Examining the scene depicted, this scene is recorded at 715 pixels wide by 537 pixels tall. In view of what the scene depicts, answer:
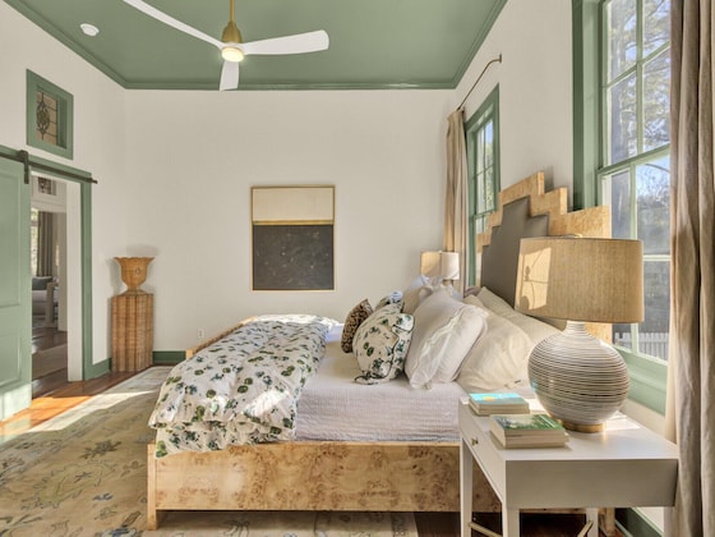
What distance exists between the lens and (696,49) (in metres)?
1.08

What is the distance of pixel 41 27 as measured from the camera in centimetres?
349

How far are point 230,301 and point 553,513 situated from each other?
3.77m

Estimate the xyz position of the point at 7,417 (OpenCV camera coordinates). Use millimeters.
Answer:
(-2662, 1131, 3176)

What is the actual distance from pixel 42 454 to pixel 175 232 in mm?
2659

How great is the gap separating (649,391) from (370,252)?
3.31 m

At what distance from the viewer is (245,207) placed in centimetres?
469

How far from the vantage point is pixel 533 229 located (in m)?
2.23

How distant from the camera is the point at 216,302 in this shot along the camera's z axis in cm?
470

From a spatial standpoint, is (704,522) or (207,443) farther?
(207,443)

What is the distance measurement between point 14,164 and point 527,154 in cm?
385

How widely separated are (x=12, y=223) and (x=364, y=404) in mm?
3219

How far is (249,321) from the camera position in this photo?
3.43m

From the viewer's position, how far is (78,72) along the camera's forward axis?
3.98m

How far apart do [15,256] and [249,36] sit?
8.66 ft

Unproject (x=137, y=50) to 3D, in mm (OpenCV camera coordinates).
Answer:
(-2117, -2098, 3980)

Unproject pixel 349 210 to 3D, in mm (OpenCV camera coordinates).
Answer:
(-91, -663, 4634)

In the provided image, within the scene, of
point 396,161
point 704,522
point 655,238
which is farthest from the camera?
point 396,161

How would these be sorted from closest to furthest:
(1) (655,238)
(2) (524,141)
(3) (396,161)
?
(1) (655,238) → (2) (524,141) → (3) (396,161)

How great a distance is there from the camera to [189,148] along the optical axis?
185 inches

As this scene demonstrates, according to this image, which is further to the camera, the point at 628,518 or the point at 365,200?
the point at 365,200

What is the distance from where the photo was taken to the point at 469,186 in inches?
158

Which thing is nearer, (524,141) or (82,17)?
(524,141)
